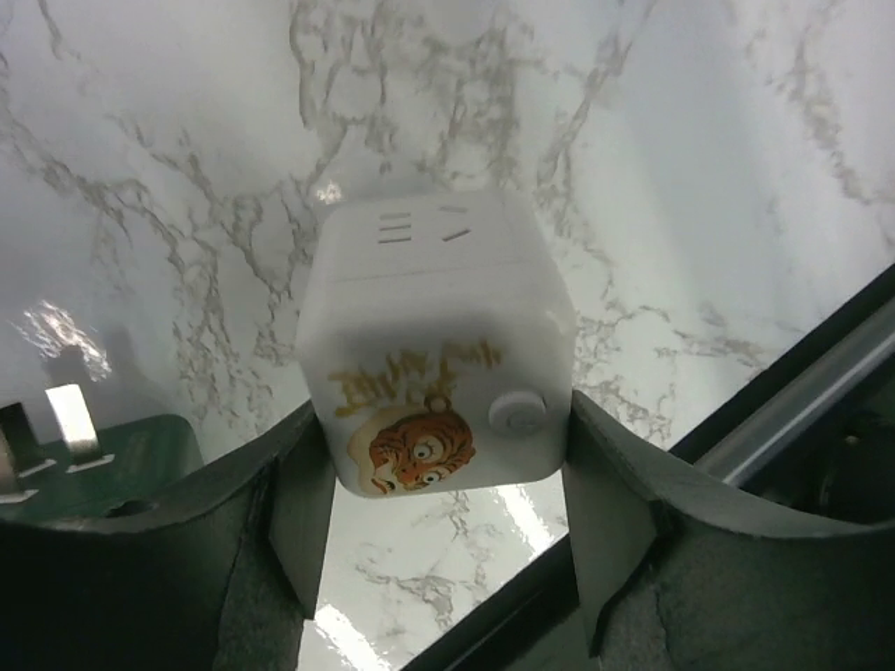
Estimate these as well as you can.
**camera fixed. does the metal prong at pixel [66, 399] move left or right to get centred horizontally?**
right

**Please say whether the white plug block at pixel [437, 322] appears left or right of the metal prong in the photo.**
right

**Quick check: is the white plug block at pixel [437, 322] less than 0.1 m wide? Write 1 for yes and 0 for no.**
1

